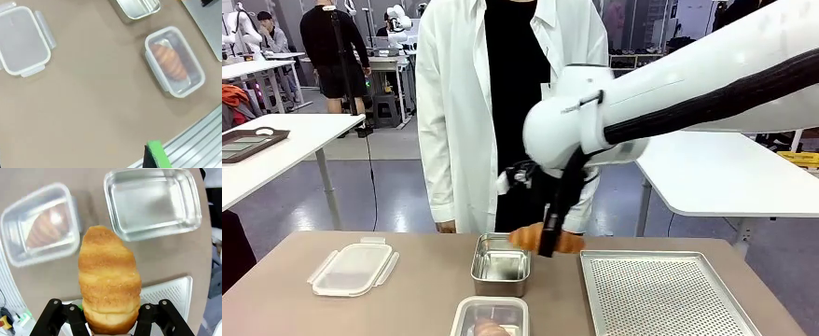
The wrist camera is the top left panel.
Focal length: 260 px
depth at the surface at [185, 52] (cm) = 74
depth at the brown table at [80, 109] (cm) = 66
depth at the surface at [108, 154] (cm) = 65
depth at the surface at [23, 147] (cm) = 59
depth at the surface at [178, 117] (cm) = 74
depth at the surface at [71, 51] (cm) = 69
